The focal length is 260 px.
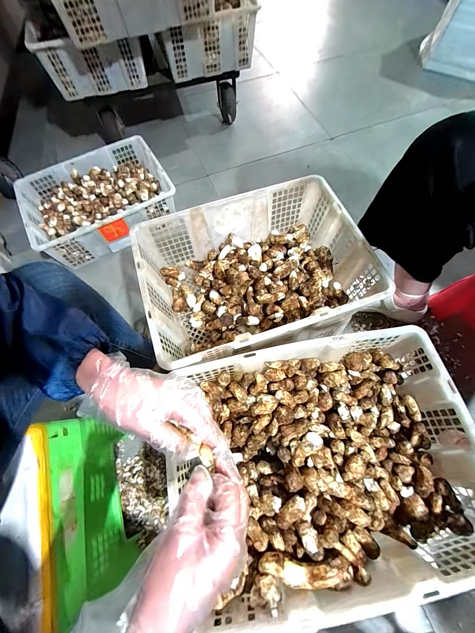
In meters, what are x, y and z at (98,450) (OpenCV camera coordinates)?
(-0.316, 0.305, 0.596)

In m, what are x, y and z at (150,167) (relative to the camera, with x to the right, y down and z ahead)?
(-0.333, -0.571, 1.007)

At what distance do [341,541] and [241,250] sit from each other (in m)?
0.62

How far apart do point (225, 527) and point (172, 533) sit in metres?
0.04

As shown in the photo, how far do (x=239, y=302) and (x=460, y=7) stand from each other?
5.252 feet

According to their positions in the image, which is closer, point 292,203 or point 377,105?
point 292,203

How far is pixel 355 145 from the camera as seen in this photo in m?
1.08

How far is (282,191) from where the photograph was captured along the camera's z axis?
635 millimetres

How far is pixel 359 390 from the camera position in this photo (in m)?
0.51

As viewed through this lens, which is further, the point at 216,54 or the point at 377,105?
the point at 377,105

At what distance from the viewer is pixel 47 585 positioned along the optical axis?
0.39 m

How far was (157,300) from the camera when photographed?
582 mm

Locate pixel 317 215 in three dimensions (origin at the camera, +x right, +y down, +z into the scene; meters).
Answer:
(0.205, -0.259, 0.676)

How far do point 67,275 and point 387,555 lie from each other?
0.65 metres

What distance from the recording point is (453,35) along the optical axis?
3.728 feet

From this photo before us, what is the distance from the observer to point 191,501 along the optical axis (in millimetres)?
234

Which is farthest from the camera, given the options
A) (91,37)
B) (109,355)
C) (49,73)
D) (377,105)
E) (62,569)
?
(377,105)

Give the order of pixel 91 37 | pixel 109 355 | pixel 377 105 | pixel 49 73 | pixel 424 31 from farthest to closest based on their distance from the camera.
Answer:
1. pixel 424 31
2. pixel 377 105
3. pixel 49 73
4. pixel 91 37
5. pixel 109 355

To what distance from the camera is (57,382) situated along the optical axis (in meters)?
0.27

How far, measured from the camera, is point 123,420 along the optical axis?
26.2 centimetres

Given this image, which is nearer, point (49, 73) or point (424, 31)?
point (49, 73)

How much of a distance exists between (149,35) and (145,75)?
14.1cm

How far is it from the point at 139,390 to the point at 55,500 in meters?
0.37
